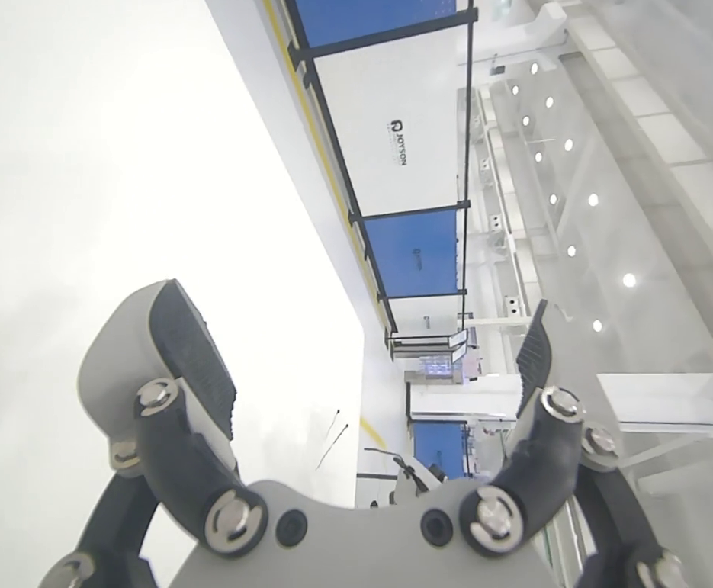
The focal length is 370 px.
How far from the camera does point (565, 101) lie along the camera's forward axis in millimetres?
4976

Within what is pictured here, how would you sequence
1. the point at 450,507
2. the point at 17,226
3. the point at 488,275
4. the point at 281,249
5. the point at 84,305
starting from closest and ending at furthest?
the point at 450,507 → the point at 17,226 → the point at 84,305 → the point at 281,249 → the point at 488,275

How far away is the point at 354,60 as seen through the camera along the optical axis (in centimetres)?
204.5

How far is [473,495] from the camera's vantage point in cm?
6.2

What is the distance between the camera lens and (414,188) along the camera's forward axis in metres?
2.690

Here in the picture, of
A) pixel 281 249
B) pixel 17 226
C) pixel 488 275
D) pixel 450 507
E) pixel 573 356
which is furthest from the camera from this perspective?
pixel 488 275

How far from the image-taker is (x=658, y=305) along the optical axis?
3817 mm

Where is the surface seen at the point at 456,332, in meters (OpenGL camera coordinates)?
(1.201, -0.454, -4.102)

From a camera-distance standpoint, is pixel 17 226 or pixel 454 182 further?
pixel 454 182

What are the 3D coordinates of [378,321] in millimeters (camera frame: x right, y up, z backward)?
(251, -304, -3818)

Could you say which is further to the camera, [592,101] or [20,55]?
[592,101]

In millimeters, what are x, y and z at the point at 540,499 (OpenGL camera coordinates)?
(35, -39, -66)

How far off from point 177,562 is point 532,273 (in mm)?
5812

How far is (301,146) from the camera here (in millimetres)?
2145

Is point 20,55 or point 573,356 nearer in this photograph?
point 573,356

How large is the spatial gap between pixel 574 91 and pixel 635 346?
367.4 centimetres

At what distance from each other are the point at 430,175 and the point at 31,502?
2693 millimetres

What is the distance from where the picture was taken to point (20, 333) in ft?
0.636

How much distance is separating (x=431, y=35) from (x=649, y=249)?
12.322ft

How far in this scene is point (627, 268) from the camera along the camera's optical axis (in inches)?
165.43

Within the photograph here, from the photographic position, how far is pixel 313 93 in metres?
2.224

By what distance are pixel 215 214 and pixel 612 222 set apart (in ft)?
17.769

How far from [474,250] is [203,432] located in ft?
18.210
